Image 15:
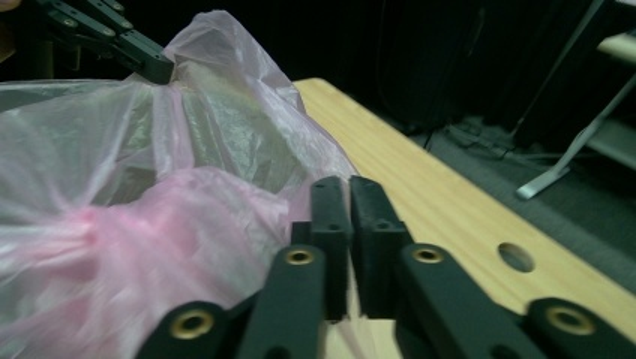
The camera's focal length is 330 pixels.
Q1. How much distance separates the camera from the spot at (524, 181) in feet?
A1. about 5.7 feet

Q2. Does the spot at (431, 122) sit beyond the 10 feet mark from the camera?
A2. no

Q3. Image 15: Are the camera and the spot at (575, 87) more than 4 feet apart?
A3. yes

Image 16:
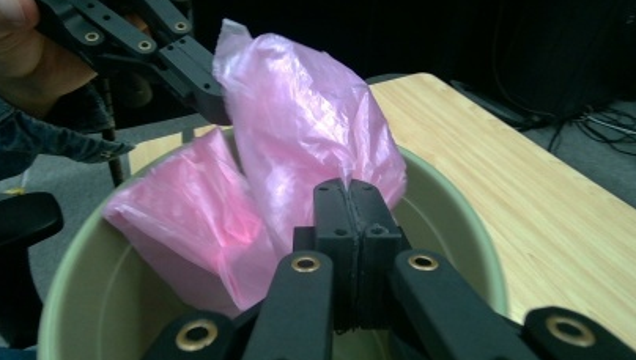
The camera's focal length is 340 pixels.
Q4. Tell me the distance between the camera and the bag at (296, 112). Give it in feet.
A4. about 0.5 feet

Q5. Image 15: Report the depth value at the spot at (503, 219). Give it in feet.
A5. about 1.6 feet

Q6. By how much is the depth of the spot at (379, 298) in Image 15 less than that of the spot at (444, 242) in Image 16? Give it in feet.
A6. 0.4 feet

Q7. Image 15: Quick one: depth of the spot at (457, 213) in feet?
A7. about 1.6 feet

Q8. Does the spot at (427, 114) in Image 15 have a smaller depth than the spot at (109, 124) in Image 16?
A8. no

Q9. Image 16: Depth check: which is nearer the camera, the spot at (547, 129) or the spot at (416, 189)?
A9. the spot at (416, 189)

